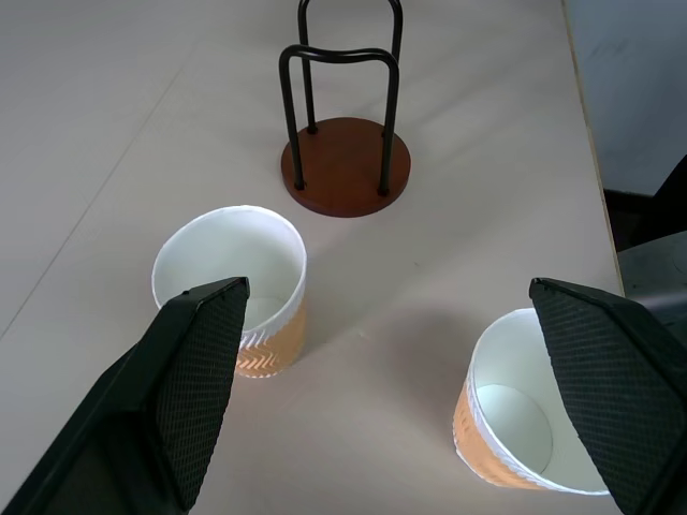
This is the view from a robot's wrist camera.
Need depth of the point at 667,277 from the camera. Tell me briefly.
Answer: The distance from the camera to the point at 667,277 is 45.4 centimetres.
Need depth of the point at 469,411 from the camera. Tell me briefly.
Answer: The distance from the camera to the point at 469,411 is 17.2 centimetres.
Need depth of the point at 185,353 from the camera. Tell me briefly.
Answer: The distance from the camera to the point at 185,353 is 6.8 centimetres.
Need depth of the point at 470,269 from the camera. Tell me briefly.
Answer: The distance from the camera to the point at 470,269 is 29.5 centimetres.
